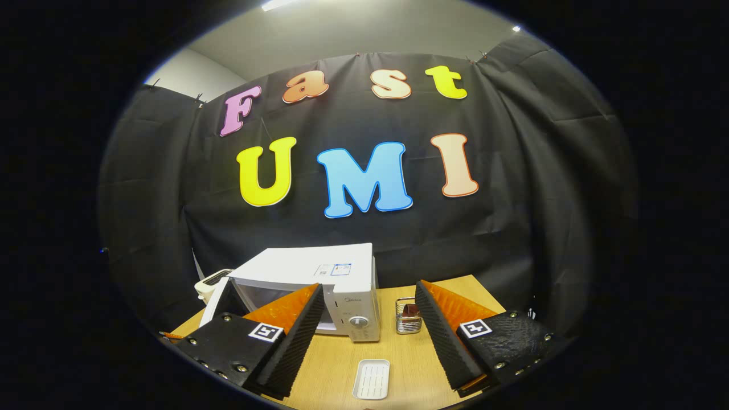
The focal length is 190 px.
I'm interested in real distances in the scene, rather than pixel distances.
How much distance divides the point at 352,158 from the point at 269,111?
47.8 centimetres

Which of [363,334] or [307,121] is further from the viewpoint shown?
[307,121]

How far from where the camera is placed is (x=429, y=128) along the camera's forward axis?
0.669 metres

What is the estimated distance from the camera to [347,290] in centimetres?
32.5

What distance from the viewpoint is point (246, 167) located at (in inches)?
25.13

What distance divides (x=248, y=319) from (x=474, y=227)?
800mm

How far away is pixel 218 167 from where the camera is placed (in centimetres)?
64.8

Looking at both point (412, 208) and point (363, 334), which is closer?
point (363, 334)

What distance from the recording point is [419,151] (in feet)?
2.225

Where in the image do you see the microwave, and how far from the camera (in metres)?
(318,274), 0.401 metres

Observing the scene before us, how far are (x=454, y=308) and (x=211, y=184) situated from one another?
102.0cm

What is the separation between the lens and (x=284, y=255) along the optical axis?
53.8 cm

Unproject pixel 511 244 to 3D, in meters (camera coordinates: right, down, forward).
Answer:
(0.662, 0.179, 0.621)

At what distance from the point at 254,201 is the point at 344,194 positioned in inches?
14.73

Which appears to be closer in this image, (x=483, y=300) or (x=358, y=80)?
(x=483, y=300)

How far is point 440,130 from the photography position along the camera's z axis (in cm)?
66.8

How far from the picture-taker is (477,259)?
67.4 centimetres

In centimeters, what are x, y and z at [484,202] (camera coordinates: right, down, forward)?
(50.4, -3.3, 66.2)
